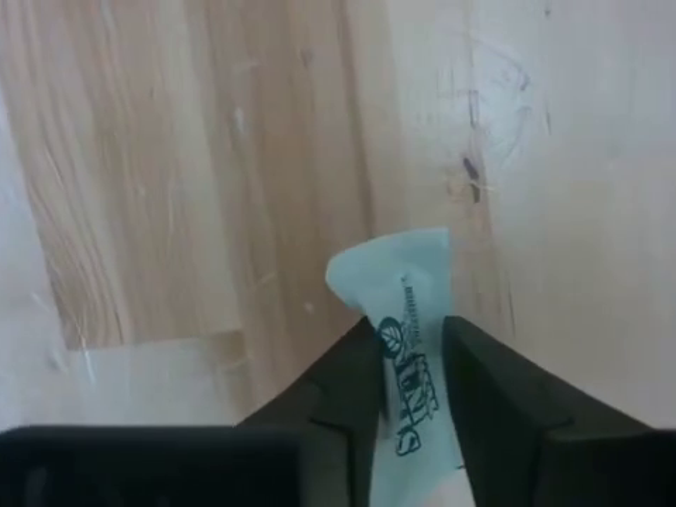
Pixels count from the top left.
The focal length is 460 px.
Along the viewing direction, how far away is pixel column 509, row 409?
about 6.7 cm
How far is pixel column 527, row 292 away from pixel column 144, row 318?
about 8.3 cm
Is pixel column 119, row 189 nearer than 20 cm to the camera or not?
yep
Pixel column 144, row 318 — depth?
about 10.1 cm
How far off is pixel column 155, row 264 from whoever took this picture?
about 9.8 cm
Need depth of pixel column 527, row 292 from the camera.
about 9.6 cm
